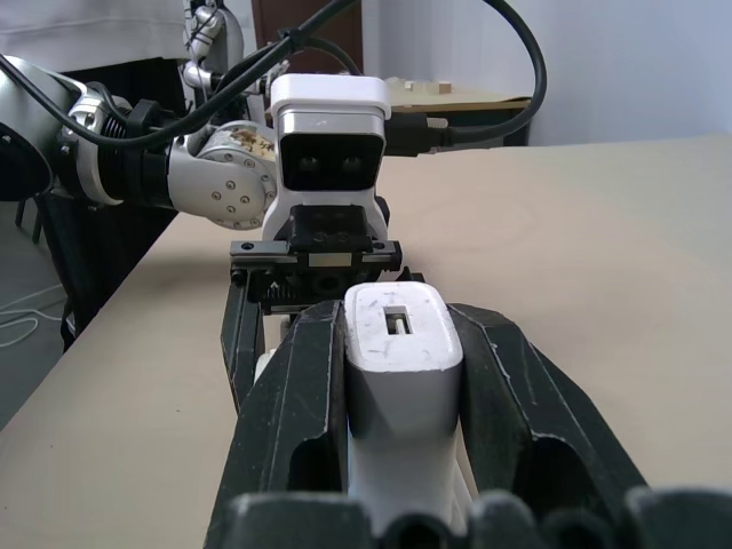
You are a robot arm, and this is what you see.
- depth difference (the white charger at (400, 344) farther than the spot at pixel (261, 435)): 0.024 m
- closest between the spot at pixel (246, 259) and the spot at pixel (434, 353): the spot at pixel (434, 353)
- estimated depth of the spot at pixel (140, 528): 0.143 m
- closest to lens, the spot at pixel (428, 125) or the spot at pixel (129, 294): the spot at pixel (428, 125)
